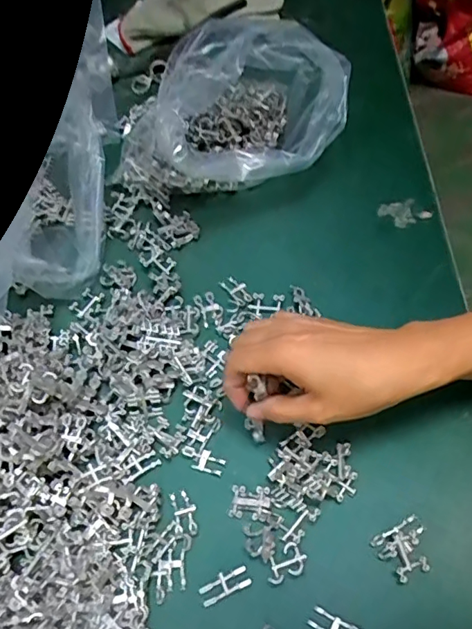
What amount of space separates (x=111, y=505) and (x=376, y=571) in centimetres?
17.9

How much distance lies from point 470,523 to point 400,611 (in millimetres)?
73

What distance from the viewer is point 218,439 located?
380mm

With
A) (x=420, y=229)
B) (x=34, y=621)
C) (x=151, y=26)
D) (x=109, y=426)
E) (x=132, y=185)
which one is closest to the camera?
(x=34, y=621)

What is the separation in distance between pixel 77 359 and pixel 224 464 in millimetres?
153

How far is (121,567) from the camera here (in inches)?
13.26

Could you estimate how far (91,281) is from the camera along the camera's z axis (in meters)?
0.479

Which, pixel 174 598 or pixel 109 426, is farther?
pixel 109 426

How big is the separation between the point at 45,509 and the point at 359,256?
12.44 inches

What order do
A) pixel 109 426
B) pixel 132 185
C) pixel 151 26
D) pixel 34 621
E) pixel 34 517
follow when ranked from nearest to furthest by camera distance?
pixel 34 621 < pixel 34 517 < pixel 109 426 < pixel 132 185 < pixel 151 26

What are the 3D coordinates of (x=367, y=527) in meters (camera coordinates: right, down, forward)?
(0.086, 0.139, 0.327)

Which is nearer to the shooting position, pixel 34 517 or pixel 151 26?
pixel 34 517

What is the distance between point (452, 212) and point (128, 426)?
4.195ft

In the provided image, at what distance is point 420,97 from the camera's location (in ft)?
5.722

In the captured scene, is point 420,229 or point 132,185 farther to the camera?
point 132,185

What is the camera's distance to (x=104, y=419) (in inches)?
15.43

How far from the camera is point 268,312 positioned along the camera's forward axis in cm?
43.6

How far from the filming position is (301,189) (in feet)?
1.653

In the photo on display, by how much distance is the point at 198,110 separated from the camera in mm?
521

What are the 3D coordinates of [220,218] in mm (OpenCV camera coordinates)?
(-14, -88, 502)

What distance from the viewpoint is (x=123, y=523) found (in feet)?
1.149

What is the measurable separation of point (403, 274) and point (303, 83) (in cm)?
19.1

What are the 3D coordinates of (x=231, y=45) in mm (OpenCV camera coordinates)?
(-2, -202, 424)
